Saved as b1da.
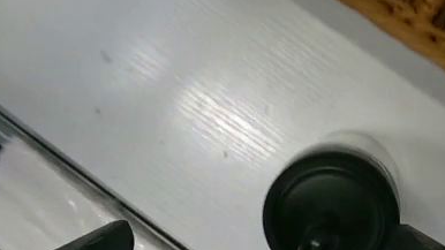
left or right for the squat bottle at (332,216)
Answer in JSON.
{"answer": "right"}
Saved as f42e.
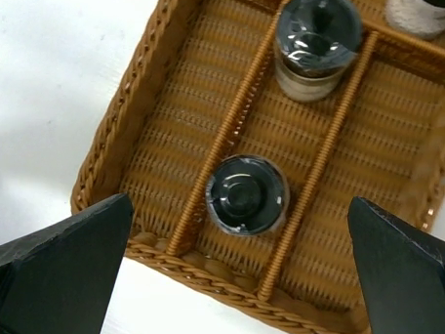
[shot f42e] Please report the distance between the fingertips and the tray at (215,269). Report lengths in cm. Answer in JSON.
{"answer_cm": 22.3}
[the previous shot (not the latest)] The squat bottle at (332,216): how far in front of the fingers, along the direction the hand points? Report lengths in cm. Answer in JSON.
{"answer_cm": 2.8}
